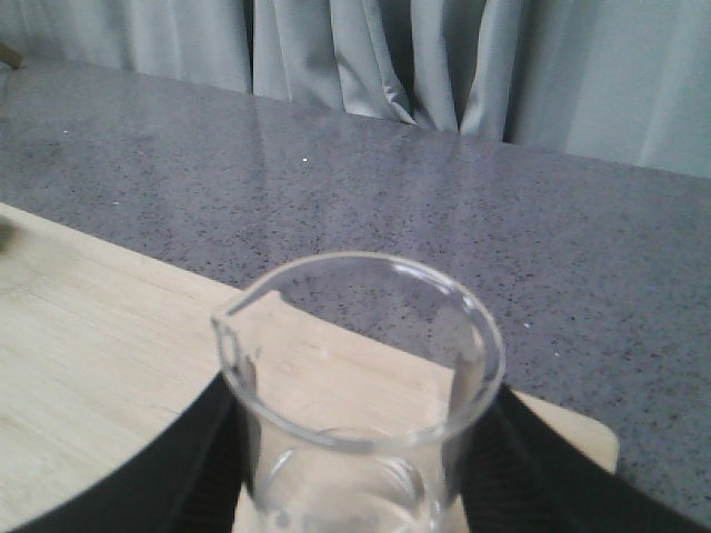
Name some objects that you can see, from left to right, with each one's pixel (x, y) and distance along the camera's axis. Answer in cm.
light wooden board: [103, 344]; 20.9 cm
gray curtain: [629, 81]; 43.8 cm

